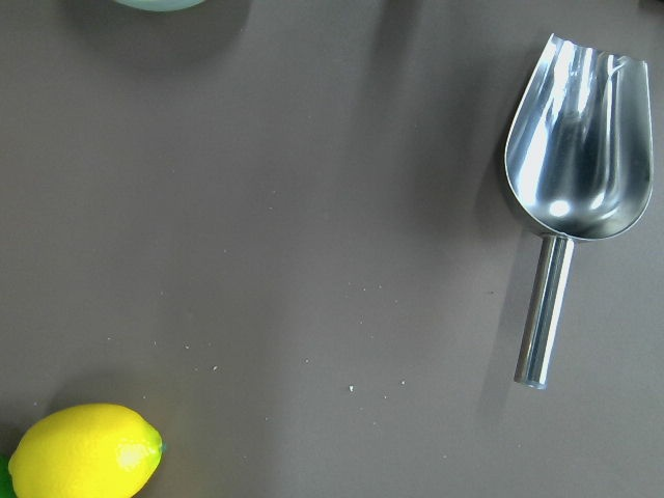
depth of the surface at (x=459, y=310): 13.6 inches.
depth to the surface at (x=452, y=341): 13.6 inches.
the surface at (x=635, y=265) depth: 13.7 inches.
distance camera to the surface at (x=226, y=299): 13.5 inches.
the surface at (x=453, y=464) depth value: 13.7 inches.
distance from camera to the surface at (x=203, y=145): 13.4 inches.
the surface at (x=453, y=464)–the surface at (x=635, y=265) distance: 7.7 inches.
